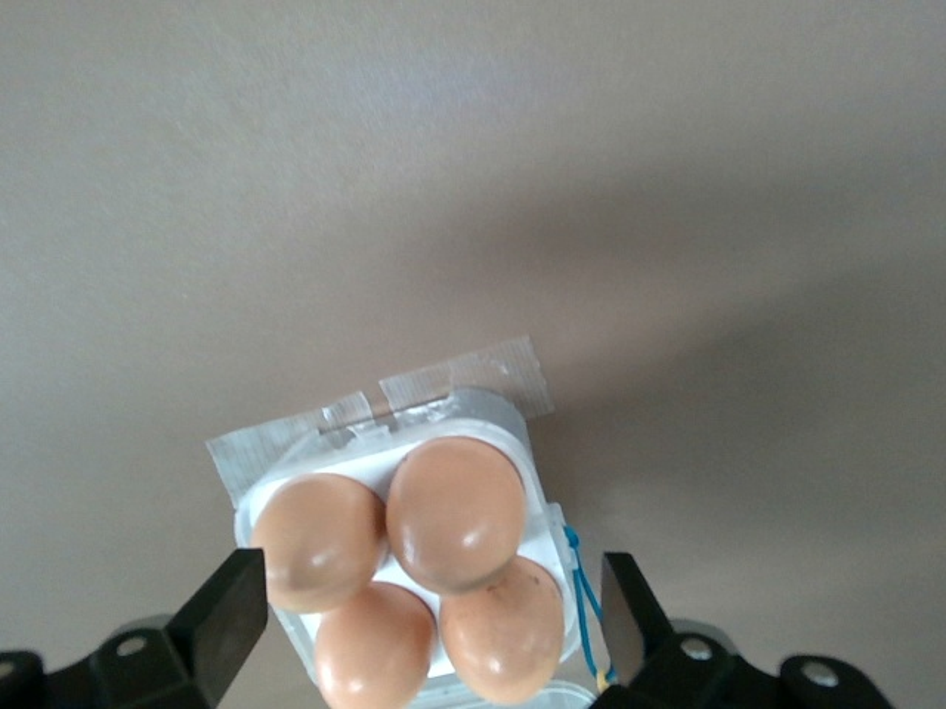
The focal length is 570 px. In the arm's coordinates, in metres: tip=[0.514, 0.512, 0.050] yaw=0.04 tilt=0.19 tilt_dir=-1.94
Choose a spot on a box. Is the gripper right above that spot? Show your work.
Box: at (494, 409)
Going straight down, the gripper lands at: (438, 564)
Offset right in the image ≈ 0.014 m
Offset up in the image ≈ 0.030 m
Image right, in the arm's axes = (cos(yaw), sin(yaw)) = (cos(0.04), sin(0.04)) = (0.999, 0.040)
Image up, in the arm's axes = (-sin(yaw), cos(yaw)) = (-0.040, 0.999)
Move = offset right × image right + offset up × image up = 0.014 × (0.999, 0.040) + 0.030 × (-0.040, 0.999) = (0.013, 0.031) m
Goal = tip + move = (0.514, 0.512) + (0.013, 0.031) = (0.527, 0.543) m
Distance to move = √(0.013² + 0.031²) = 0.034 m
Lined up (within 0.02 m)? 0.034 ≥ 0.02, so no
